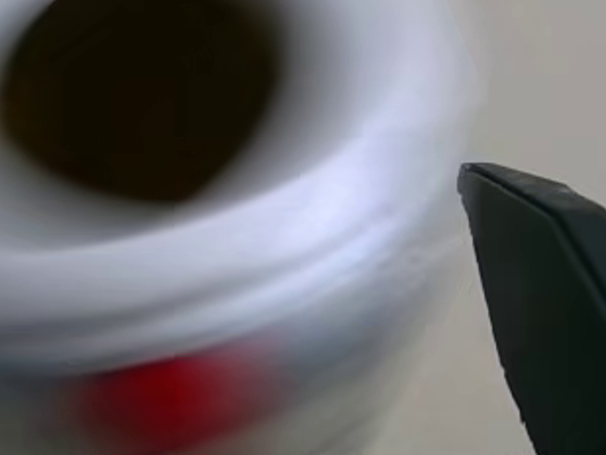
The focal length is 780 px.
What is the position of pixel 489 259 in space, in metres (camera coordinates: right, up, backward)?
(0.025, -0.004, -0.111)

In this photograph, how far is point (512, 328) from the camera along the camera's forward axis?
4.13 inches

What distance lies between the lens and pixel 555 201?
101 mm

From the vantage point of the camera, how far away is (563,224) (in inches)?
3.82

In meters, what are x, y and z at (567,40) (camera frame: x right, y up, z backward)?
(0.066, 0.048, -0.206)

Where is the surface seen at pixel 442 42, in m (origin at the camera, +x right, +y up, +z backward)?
(0.035, 0.048, -0.204)

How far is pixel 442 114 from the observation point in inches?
7.51

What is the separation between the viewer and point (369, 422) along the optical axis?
0.151m

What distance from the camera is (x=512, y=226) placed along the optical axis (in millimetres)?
106

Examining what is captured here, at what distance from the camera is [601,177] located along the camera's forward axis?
0.603 feet

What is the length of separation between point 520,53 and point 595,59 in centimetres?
1.8

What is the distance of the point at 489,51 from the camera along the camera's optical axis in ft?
0.665

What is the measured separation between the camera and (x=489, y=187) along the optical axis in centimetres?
11.1
